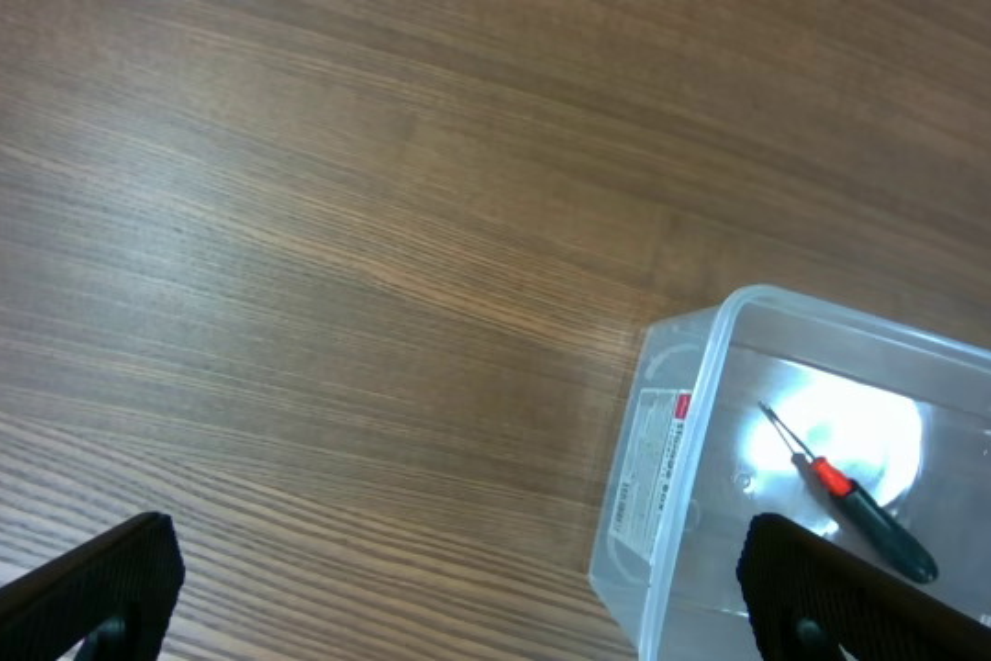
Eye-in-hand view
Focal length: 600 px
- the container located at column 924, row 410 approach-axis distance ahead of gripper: 25.1 cm
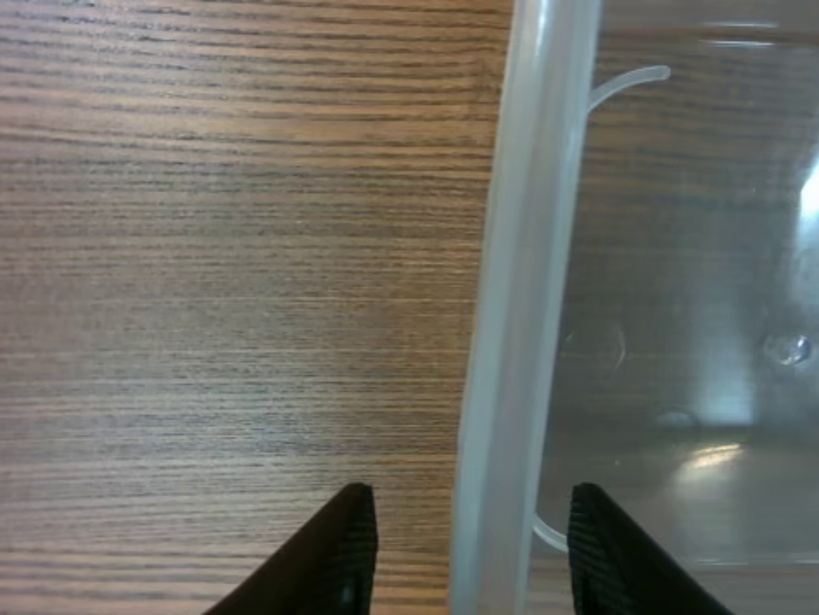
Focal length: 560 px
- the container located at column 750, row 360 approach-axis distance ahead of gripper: 7.0 cm
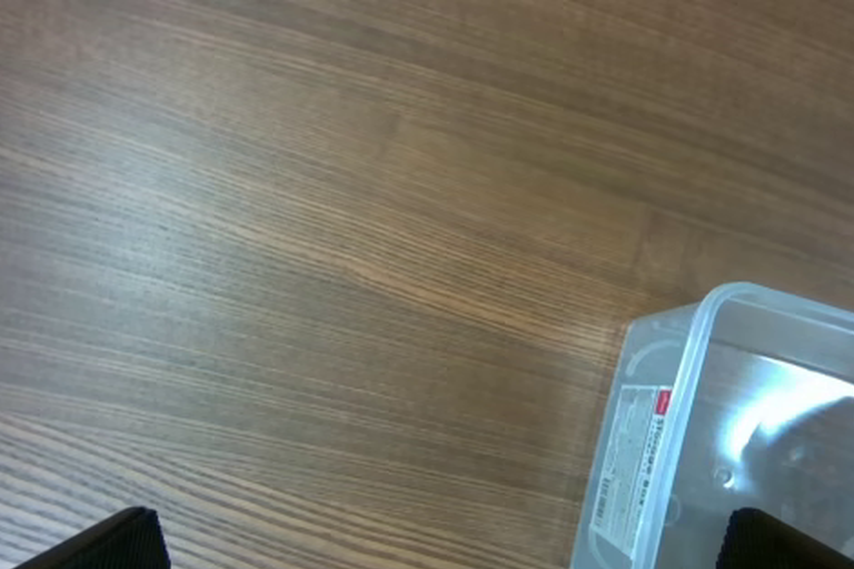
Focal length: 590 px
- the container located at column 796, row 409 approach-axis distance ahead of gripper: 23.9 cm
